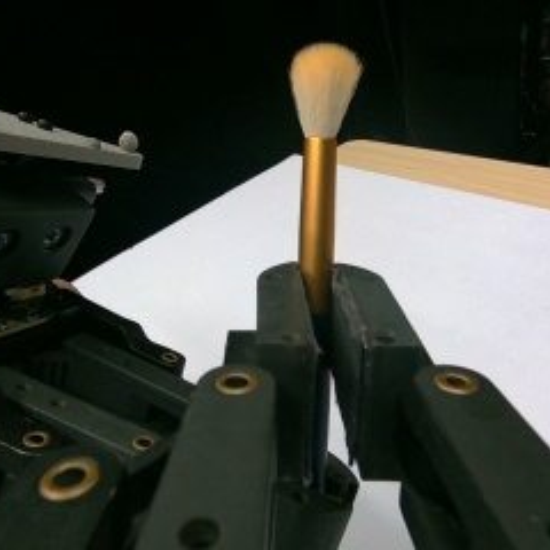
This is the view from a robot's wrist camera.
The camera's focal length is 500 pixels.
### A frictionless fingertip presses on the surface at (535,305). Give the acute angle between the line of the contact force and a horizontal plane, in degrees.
90

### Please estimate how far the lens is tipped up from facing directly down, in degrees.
57

